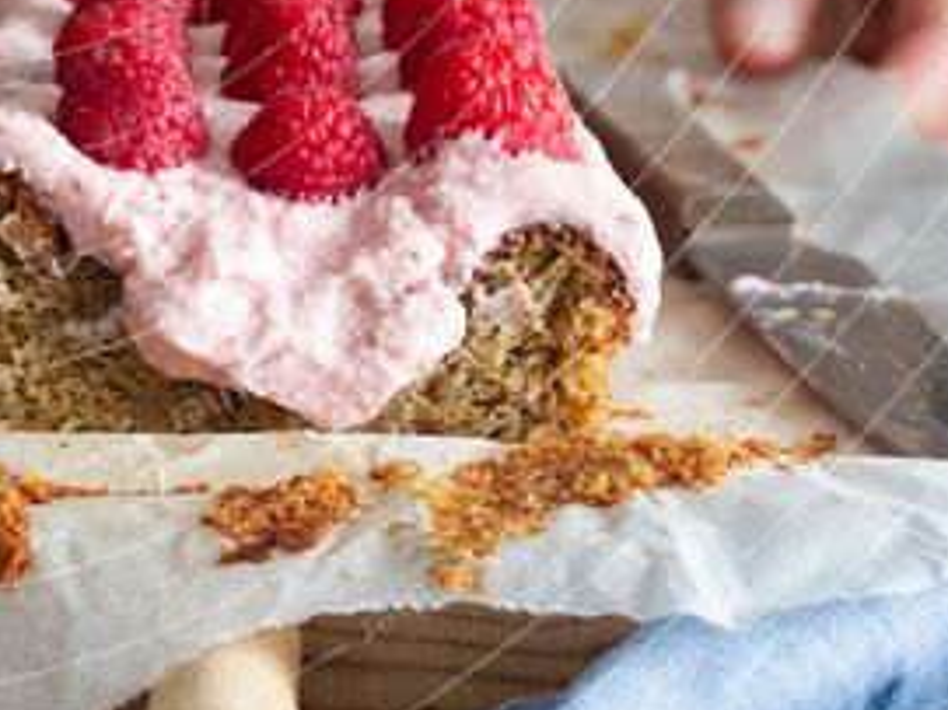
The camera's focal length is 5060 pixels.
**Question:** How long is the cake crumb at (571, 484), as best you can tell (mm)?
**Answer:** It's 60 millimeters long.

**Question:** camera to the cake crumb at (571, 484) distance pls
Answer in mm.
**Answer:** Its depth is about 734 millimeters.

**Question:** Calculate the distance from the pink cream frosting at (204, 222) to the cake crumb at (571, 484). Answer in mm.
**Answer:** Approximately 84 millimeters.

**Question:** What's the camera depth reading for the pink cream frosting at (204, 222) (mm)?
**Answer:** About 791 millimeters.

